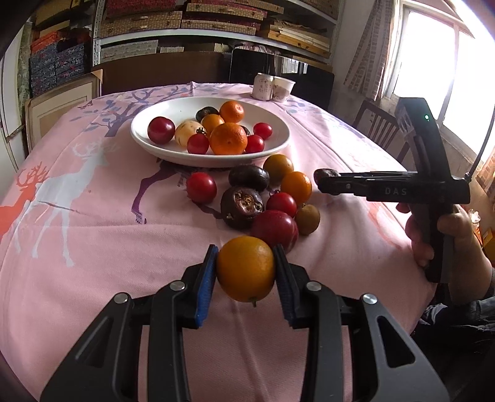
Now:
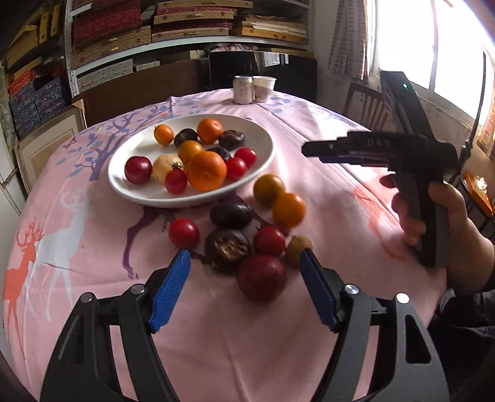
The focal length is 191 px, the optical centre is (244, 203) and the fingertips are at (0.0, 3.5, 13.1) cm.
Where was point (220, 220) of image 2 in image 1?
[239, 179]
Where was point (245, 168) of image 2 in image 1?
[263, 145]
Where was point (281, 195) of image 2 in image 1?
[290, 174]
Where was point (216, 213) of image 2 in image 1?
[235, 174]
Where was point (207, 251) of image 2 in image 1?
[222, 205]
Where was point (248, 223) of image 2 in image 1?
[264, 187]
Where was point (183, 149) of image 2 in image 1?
[207, 120]
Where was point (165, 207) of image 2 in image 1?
[185, 165]
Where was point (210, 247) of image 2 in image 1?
[226, 201]
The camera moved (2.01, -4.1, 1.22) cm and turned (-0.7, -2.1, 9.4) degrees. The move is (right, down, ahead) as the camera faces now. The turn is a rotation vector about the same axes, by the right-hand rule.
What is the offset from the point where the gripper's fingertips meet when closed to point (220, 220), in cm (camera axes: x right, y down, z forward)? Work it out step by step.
In image 1: (239, 179)
Lens distortion: small
With the camera's turn undone = (239, 179) rotated by (0.7, 2.1, -9.4) degrees = (242, 177)
Shift in y = 177 - 220 = -43 px
Pixels from centre = 177 - 203 = -26 px
Depth = (focal length * move down - pixels from centre * move ahead) / shift = (191 * (-4.1) - (-26) * 1.22) / (-43) = (-783.1 - (-31.72)) / (-43) = -751.38 / (-43) = 17.5 cm
Right of the camera = (x - centre x) * depth / focal length = (220 - 244) * 17.5 / 191 = -2.2 cm
Down from the camera = (y - centre y) * depth / focal length = (220 - 203) * 17.5 / 191 = 1.6 cm
Offset = (right, down, depth) - fingertips = (-2.2, 1.6, 17.5) - (0.0, 3.5, 13.1) = (-2.2, -1.9, 4.4) cm
Is that point where the fingertips would close? no
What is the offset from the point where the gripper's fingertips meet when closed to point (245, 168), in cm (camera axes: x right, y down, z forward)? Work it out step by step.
In image 1: (263, 145)
Lens distortion: small
With the camera's turn undone = (263, 145) rotated by (0.7, 2.1, -9.4) degrees = (260, 139)
Shift in y = 139 - 168 = -29 px
Pixels from centre = 139 - 203 = -64 px
Depth = (focal length * move down - pixels from centre * move ahead) / shift = (191 * (-4.1) - (-64) * 1.22) / (-29) = (-783.1 - (-78.08)) / (-29) = -705.02 / (-29) = 24.3 cm
Right of the camera = (x - centre x) * depth / focal length = (245 - 244) * 24.3 / 191 = 0.1 cm
Down from the camera = (y - centre y) * depth / focal length = (168 - 203) * 24.3 / 191 = -4.5 cm
Offset = (right, down, depth) - fingertips = (0.1, -4.5, 24.3) - (0.0, 3.5, 13.1) = (0.1, -8.0, 11.2) cm
Is that point where the fingertips would close? no
